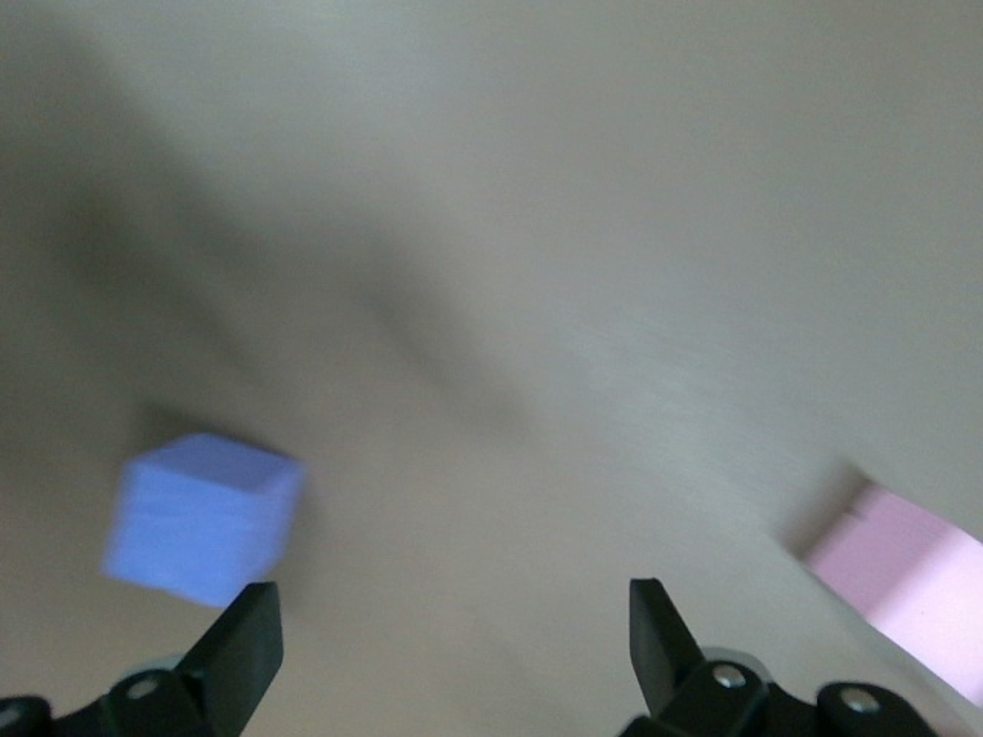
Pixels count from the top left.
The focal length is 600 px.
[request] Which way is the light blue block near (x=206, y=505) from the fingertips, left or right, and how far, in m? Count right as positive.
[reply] -0.120
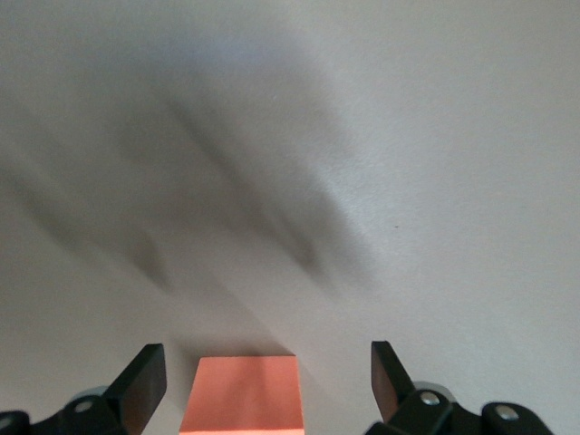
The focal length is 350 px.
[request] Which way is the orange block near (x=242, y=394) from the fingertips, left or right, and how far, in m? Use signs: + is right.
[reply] -0.016
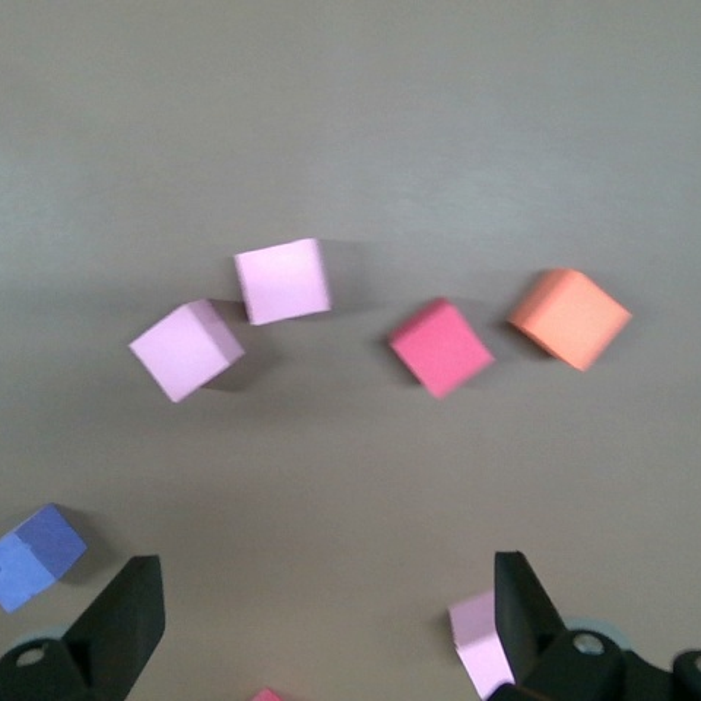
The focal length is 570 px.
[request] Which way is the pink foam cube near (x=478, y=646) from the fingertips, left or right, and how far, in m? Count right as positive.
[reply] +0.118
